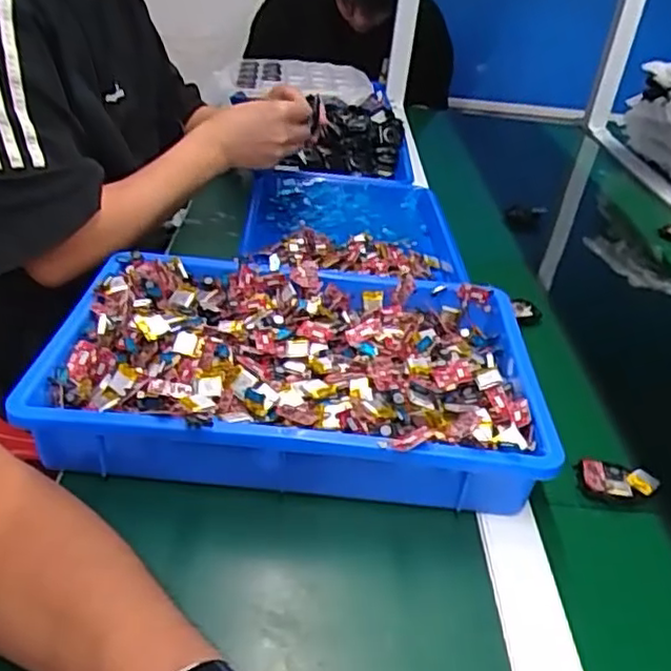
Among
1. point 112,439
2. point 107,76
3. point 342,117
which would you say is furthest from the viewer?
point 342,117

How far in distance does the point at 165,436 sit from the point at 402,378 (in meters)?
0.182

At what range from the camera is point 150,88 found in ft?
3.136

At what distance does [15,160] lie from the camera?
0.645 metres

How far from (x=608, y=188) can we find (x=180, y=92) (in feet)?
2.500

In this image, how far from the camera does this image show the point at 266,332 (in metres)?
0.556

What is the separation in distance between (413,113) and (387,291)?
1.106 metres

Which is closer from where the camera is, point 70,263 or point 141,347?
point 141,347

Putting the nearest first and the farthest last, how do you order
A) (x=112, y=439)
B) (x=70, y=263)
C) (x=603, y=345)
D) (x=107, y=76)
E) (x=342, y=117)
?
(x=112, y=439) → (x=70, y=263) → (x=107, y=76) → (x=342, y=117) → (x=603, y=345)

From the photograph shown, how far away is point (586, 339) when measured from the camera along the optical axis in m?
1.605

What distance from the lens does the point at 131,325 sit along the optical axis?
0.520m

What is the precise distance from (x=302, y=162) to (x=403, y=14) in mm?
628

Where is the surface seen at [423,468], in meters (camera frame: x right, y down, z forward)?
(0.057, 0.087, 0.443)

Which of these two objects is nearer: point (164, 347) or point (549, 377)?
point (164, 347)

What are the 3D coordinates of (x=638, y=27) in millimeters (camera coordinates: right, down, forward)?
(570, -577, 1296)

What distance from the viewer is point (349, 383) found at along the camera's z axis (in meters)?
0.514

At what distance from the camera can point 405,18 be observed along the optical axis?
1.443 meters

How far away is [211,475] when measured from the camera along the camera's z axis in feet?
1.543

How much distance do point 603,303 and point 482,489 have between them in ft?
3.886

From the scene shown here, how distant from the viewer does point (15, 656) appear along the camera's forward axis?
0.340 metres

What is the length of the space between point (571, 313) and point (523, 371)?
1091 mm

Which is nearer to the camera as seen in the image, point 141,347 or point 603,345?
point 141,347

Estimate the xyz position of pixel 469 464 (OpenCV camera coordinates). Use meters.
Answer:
(0.086, 0.083, 0.438)
